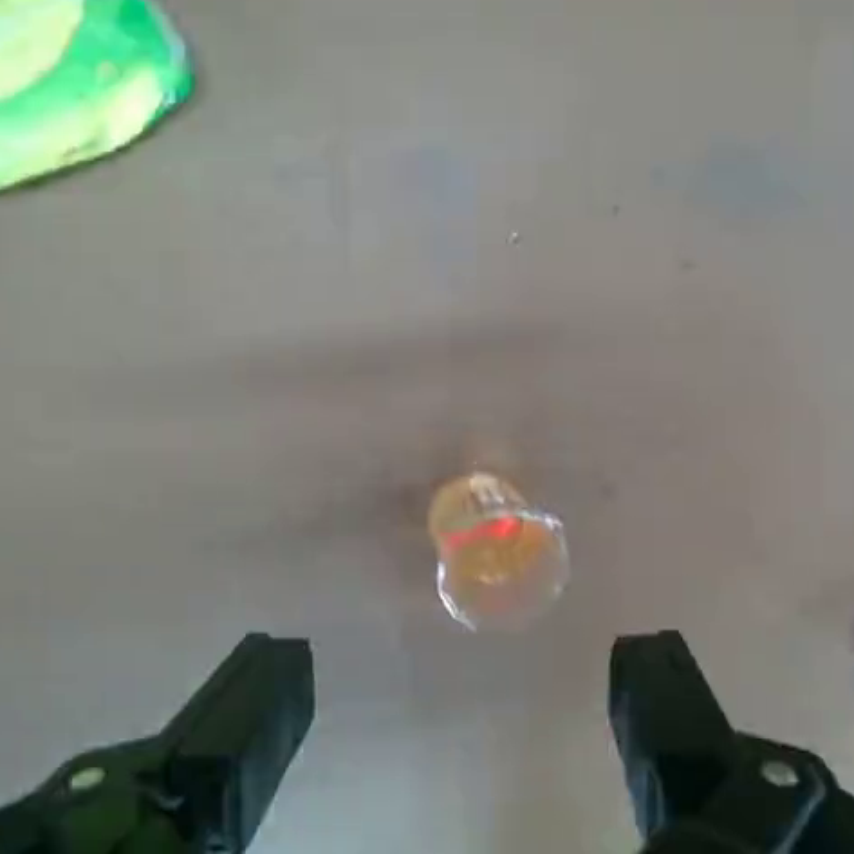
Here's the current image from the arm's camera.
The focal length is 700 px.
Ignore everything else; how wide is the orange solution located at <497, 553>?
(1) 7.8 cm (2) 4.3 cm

1

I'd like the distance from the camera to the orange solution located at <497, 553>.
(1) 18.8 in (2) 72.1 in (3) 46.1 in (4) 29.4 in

1

